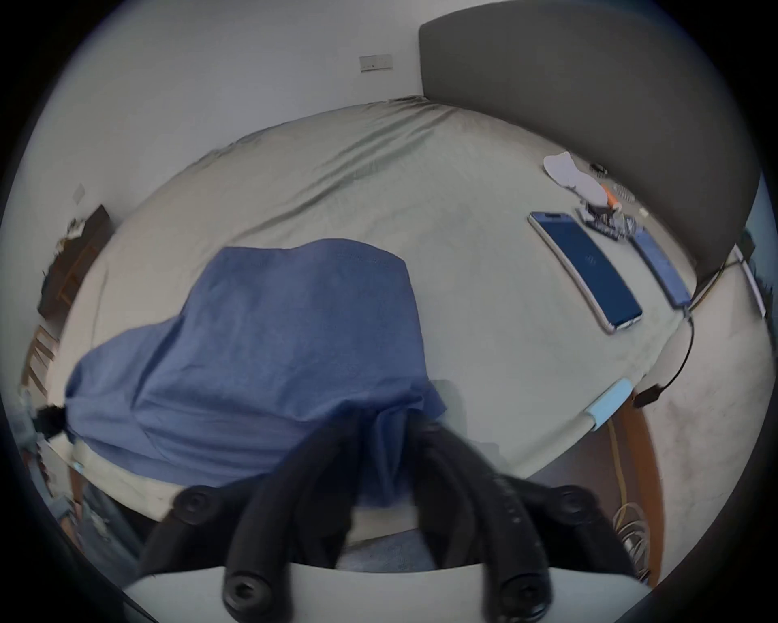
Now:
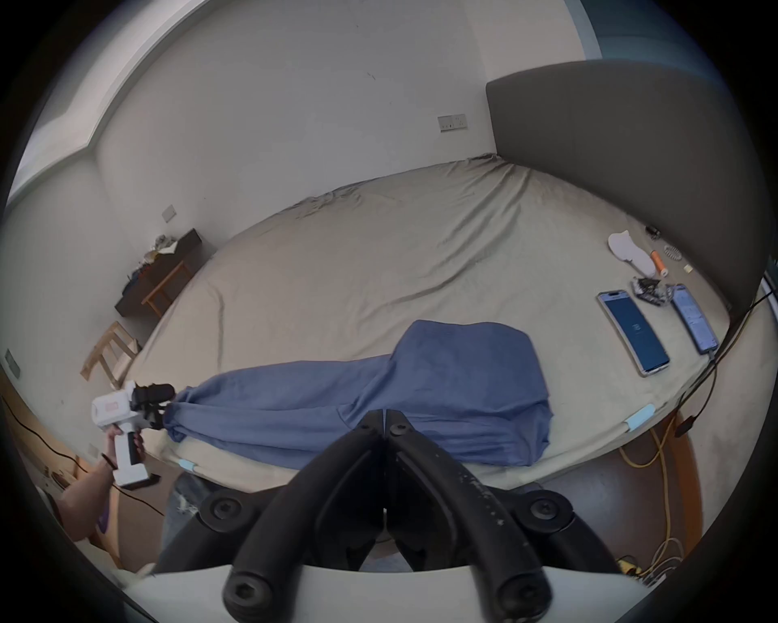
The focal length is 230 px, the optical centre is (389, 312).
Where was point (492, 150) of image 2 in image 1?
[419, 92]
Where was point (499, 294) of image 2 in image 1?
[375, 211]
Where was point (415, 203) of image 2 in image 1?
[311, 136]
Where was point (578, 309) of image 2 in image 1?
[498, 229]
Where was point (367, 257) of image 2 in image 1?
[234, 194]
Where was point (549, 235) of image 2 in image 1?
[463, 154]
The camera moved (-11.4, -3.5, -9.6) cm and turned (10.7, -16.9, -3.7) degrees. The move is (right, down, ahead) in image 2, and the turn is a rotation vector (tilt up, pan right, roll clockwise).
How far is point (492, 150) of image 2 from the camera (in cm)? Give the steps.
In image 1: (419, 92)
Lens distortion: too large to triangulate
Estimated depth: about 113.5 cm
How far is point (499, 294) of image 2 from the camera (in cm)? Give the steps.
In image 1: (375, 211)
Lens distortion: too large to triangulate
Estimated depth: about 34.2 cm
